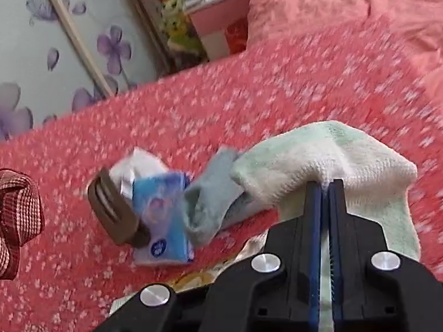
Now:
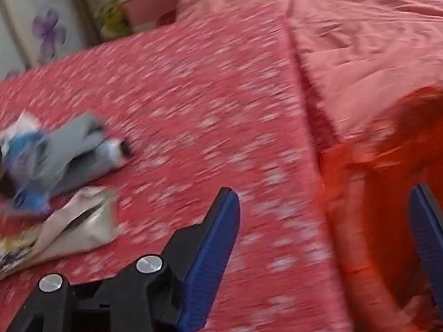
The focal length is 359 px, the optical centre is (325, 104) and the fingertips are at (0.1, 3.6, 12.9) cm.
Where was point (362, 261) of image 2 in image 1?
out of view
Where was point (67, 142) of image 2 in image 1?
[223, 187]
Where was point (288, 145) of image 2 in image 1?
out of view
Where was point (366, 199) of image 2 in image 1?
out of view
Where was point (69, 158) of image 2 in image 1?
[227, 205]
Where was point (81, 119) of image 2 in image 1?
[222, 157]
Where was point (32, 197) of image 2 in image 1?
[177, 246]
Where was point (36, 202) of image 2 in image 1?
[183, 250]
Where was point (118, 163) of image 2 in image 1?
[272, 200]
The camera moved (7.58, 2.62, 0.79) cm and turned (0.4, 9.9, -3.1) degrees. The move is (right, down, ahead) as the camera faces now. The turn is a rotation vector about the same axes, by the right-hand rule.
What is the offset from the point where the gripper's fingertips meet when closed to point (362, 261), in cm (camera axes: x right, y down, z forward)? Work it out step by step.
In image 1: out of view, so can't triangulate
Estimated depth ≈ 19.0 cm
Right of the camera ≈ 2.2 cm
Down from the camera ≈ 9.0 cm
From the fingertips = (right, down, depth) - fingertips = (2.2, 9.0, 19.0) - (0.1, 3.6, 12.9) = (2.1, 5.4, 6.1) cm
Between the fingers? no
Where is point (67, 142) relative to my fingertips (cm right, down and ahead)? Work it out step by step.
In image 1: (223, 187)
Lens distortion: too large to triangulate
Estimated depth ≈ 21.4 cm
Right of the camera ≈ -19.1 cm
Down from the camera ≈ 2.8 cm
From the fingertips = (right, down, depth) - fingertips = (-19.1, 2.8, 21.4) - (0.1, 3.6, 12.9) = (-19.2, -0.8, 8.5) cm
Between the fingers? no
